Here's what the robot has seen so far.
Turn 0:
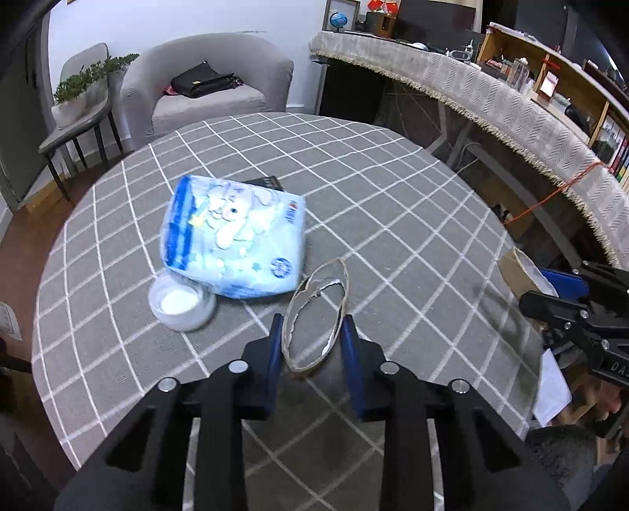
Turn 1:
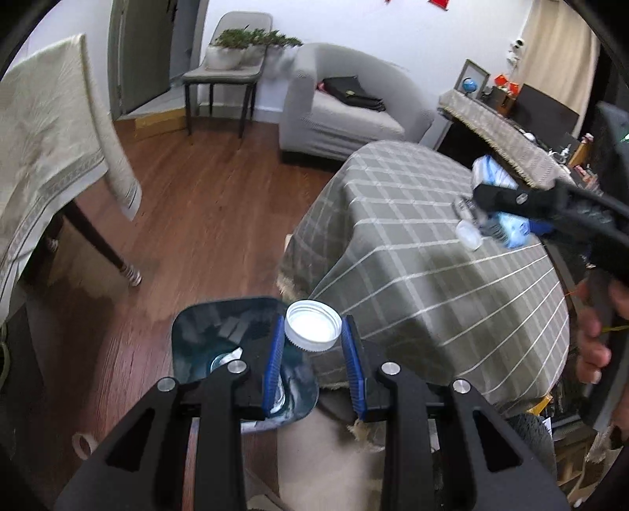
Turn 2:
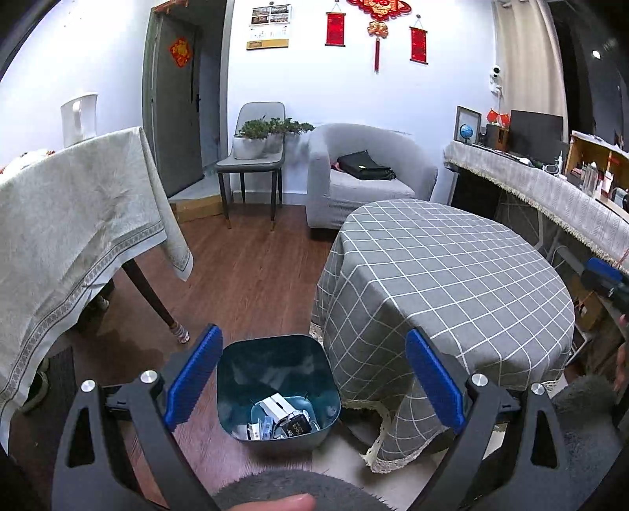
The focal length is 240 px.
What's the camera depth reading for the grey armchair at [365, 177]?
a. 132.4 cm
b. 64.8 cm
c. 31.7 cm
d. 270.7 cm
a.

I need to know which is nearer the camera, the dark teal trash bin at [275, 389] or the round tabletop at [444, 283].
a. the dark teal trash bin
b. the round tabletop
b.

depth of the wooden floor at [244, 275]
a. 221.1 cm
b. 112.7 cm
b.

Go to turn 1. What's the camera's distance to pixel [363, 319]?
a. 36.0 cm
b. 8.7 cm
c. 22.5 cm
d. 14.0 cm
c.

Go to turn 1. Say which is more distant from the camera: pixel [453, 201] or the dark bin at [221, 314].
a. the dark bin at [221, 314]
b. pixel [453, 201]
a.

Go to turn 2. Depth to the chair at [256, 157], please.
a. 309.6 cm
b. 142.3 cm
b.

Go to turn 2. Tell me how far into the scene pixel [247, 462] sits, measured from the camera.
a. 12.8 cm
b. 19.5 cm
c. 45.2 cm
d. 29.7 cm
c.

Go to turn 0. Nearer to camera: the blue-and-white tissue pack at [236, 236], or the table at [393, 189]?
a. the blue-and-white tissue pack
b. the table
a.

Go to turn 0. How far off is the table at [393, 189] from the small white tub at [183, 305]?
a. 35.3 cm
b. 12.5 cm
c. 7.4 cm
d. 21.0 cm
d.

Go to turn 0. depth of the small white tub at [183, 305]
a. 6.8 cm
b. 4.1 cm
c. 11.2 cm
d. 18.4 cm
c.

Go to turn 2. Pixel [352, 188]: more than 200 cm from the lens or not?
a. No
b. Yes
a.

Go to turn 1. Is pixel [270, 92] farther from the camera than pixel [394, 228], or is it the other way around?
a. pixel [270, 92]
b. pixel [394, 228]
a.

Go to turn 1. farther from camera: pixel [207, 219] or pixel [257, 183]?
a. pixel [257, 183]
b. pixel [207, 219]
a.

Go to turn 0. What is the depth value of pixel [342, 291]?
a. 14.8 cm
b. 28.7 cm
a.

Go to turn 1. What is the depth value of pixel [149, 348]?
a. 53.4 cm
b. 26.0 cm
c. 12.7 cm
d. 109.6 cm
a.

